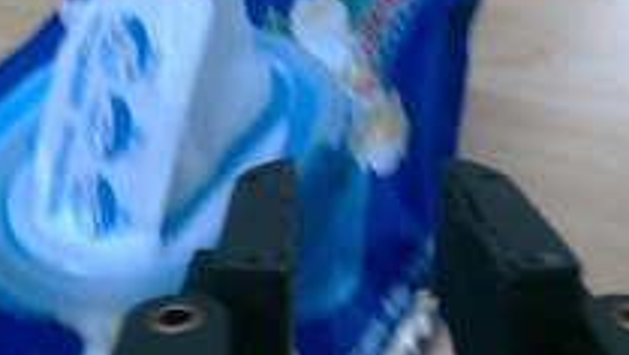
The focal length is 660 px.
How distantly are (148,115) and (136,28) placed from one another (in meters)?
0.019

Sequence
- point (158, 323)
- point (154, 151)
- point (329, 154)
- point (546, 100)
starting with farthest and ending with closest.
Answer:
1. point (546, 100)
2. point (329, 154)
3. point (154, 151)
4. point (158, 323)

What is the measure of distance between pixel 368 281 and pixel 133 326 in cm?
10.2

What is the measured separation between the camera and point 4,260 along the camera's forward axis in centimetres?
14.5

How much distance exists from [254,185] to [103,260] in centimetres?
5.8

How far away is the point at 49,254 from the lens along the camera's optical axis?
0.143 m

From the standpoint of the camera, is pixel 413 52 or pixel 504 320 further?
pixel 413 52

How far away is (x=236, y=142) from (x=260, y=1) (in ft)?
0.190

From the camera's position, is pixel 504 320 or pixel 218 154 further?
pixel 218 154

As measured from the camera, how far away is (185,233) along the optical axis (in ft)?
0.458

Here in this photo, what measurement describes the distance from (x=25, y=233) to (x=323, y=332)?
2.85 inches

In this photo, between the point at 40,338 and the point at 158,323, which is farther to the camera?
the point at 40,338

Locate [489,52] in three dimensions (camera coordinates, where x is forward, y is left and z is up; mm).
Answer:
(229, -61, 44)

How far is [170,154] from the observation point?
0.138m

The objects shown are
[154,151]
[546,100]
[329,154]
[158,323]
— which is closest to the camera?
[158,323]

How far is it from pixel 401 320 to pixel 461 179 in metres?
0.077

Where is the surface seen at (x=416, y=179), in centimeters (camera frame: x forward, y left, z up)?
(17.1, -2.7, 0.0)

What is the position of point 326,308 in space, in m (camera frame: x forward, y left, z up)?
(0.161, -0.003, -0.032)

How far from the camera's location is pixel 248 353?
7.7cm

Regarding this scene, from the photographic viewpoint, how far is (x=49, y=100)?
14.7cm

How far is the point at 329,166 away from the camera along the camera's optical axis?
16.3 centimetres

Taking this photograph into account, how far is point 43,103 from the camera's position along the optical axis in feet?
0.517

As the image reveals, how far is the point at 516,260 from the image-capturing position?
0.074 m
